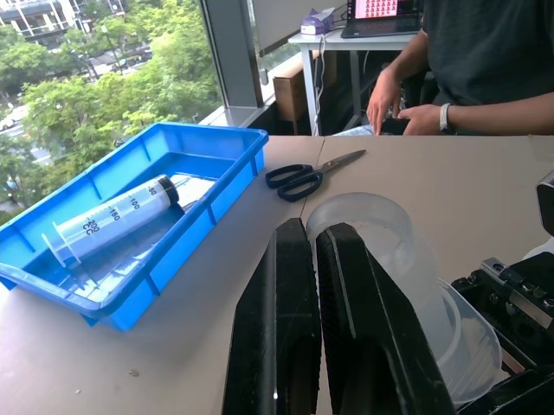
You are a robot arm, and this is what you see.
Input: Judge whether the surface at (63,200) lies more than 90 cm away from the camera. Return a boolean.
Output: false
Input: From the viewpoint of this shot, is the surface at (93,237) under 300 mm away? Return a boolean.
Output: false
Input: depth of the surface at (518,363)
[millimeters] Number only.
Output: 152
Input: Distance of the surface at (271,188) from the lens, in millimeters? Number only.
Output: 501
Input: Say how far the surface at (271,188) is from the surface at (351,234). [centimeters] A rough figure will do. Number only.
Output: 42
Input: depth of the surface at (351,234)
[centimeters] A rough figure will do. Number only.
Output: 8
